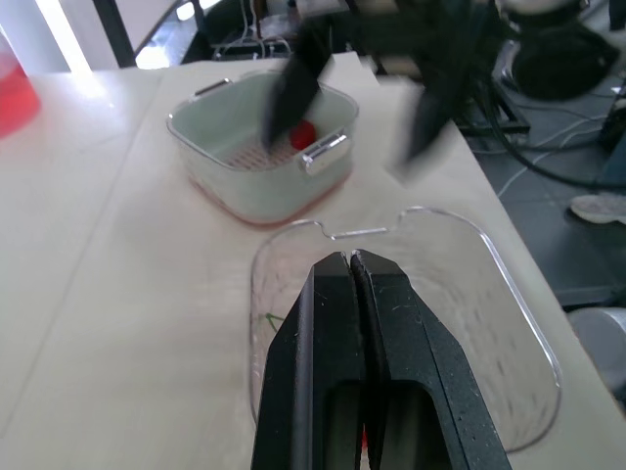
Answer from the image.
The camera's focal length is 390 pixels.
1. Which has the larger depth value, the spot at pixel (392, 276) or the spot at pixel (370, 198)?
The spot at pixel (370, 198)
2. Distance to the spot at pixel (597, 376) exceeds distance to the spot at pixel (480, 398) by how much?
18.9 centimetres
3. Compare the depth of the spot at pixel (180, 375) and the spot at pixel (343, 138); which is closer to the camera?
The spot at pixel (180, 375)
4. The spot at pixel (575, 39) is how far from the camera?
24.6 centimetres
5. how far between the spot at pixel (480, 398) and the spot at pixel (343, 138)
29.2 centimetres
